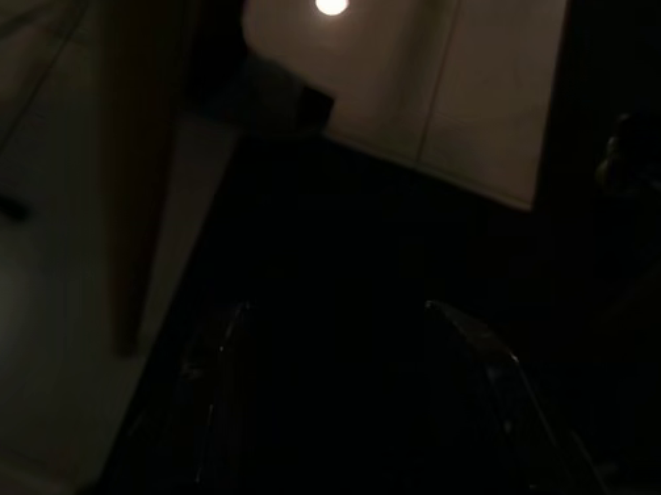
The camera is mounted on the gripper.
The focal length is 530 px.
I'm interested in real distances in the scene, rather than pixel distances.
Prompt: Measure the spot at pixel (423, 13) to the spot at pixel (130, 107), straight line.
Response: The distance separating the spot at pixel (423, 13) and the spot at pixel (130, 107) is roughly 89.4 centimeters.

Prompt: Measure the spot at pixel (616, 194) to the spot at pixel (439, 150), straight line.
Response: The distance separating the spot at pixel (616, 194) and the spot at pixel (439, 150) is roughly 31.4 centimeters.

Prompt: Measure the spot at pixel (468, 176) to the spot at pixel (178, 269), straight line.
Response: The distance separating the spot at pixel (468, 176) and the spot at pixel (178, 269) is roughly 50.3 centimeters.

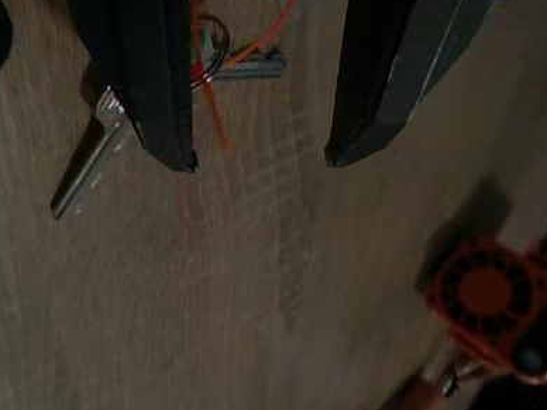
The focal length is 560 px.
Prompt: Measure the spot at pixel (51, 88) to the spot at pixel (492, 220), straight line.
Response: The distance separating the spot at pixel (51, 88) and the spot at pixel (492, 220) is roughly 35.8 centimeters.

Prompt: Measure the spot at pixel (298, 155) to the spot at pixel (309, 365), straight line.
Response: The distance separating the spot at pixel (298, 155) and the spot at pixel (309, 365) is roughly 16.0 centimeters.

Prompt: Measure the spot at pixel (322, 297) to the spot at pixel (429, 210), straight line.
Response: The distance separating the spot at pixel (322, 297) and the spot at pixel (429, 210) is roughly 8.3 centimeters.

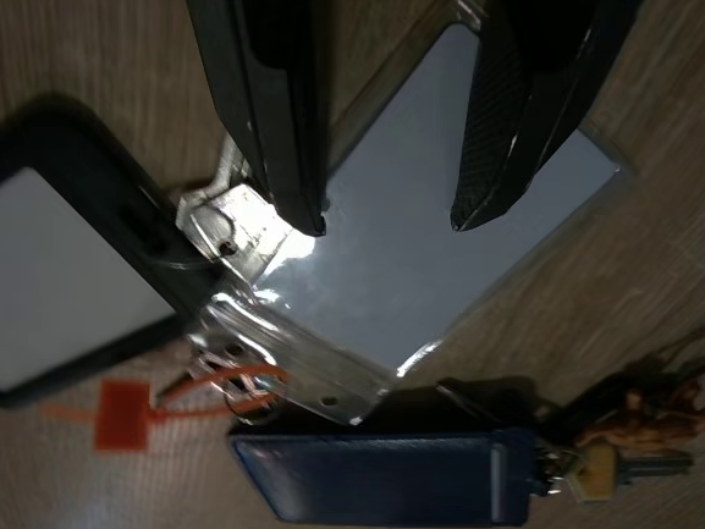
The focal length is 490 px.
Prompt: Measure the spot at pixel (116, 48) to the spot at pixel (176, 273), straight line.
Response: The distance separating the spot at pixel (116, 48) and the spot at pixel (176, 273) is roughly 5.1 centimeters.

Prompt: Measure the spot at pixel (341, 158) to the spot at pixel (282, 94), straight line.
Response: The distance separating the spot at pixel (341, 158) and the spot at pixel (282, 94) is roughly 3.1 centimeters.

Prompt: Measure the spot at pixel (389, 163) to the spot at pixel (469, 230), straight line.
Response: The distance separating the spot at pixel (389, 163) and the spot at pixel (469, 230) is roughly 2.4 centimeters.

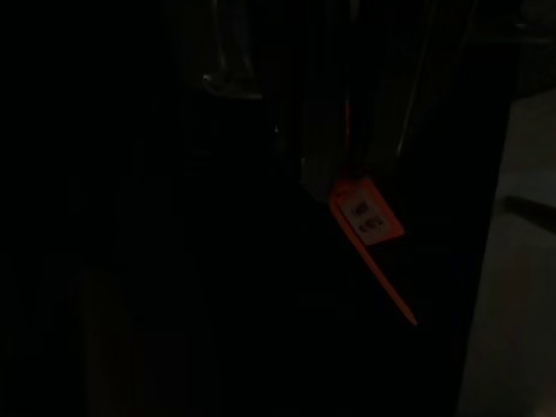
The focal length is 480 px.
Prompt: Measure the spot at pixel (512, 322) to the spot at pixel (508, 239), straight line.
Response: The distance separating the spot at pixel (512, 322) and the spot at pixel (508, 239) is roughly 15.1 centimeters.

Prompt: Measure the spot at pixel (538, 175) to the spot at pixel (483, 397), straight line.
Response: The distance separating the spot at pixel (538, 175) and the spot at pixel (483, 397) is roughly 40.4 centimeters.

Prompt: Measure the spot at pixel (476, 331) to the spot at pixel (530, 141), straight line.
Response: The distance separating the spot at pixel (476, 331) and the spot at pixel (530, 141) is roughly 34.1 centimeters.

